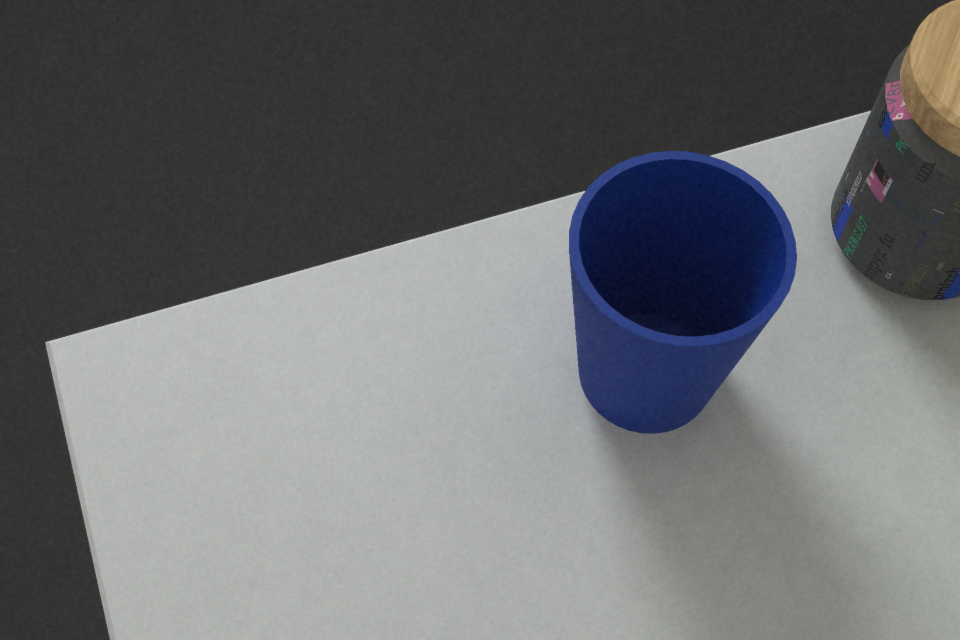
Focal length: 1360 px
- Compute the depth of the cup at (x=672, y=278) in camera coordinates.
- It's 454 mm away.
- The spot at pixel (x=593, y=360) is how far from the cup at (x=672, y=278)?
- ~51 mm
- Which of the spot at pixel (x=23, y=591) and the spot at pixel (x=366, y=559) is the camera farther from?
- That would be the spot at pixel (x=23, y=591).
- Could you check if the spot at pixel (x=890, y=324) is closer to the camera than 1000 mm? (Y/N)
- Y.
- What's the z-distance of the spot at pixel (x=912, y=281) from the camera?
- The camera is 467 mm from the spot at pixel (x=912, y=281).
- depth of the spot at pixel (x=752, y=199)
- Approximately 406 mm.
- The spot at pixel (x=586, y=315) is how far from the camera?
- Its depth is about 399 mm.
